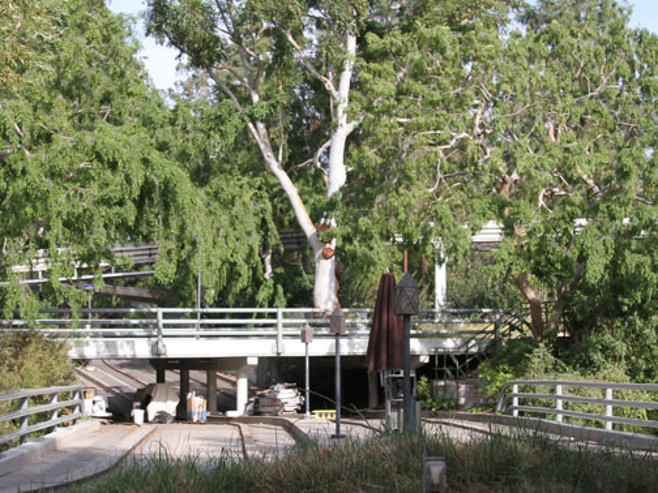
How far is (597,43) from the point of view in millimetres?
30789

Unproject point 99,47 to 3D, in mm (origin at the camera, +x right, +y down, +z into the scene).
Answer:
(-6409, -5572, 30583)

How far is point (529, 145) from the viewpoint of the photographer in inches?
1180

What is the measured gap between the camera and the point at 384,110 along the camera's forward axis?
104 feet

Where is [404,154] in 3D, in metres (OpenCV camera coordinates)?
(2.15, -2.63, 31.30)

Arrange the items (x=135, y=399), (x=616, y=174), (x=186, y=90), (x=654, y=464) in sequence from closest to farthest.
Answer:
(x=654, y=464), (x=616, y=174), (x=135, y=399), (x=186, y=90)

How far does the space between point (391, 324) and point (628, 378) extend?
427 inches

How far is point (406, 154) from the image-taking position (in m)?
31.3

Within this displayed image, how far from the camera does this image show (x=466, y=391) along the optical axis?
32580mm

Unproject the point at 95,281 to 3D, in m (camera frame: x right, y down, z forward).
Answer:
(-6.63, 0.98, 31.09)

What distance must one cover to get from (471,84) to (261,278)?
1607 cm

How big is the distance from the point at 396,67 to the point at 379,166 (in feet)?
16.1

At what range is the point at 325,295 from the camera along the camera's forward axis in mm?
39876

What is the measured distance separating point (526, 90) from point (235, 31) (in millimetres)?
13893

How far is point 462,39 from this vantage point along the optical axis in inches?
1282

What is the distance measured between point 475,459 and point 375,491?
1545 millimetres

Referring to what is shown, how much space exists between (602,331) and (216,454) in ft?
53.3

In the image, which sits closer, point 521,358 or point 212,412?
point 521,358

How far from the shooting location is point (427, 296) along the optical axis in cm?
4577

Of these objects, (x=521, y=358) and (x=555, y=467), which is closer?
(x=555, y=467)

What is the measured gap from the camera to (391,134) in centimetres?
3107

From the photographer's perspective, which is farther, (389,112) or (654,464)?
(389,112)

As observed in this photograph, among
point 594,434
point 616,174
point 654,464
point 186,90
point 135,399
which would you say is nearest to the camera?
point 654,464
